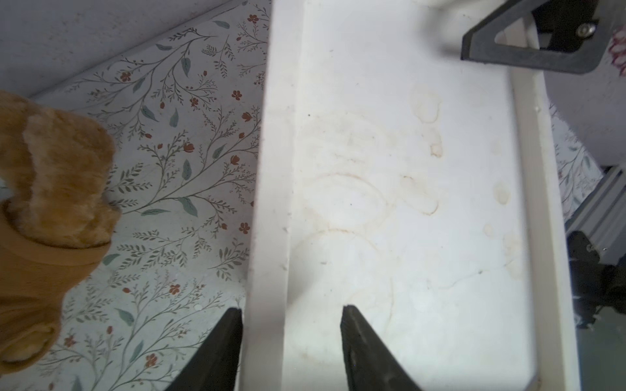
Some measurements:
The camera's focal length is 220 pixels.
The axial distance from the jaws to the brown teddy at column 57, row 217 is 13 cm.
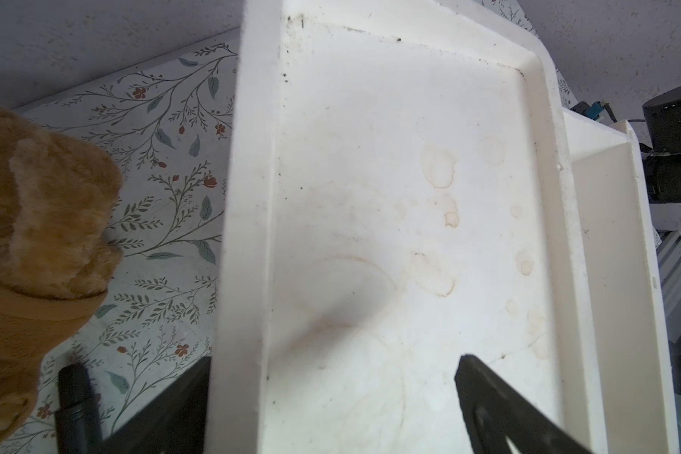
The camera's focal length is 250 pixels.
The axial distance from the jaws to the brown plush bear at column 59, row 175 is 14 cm.
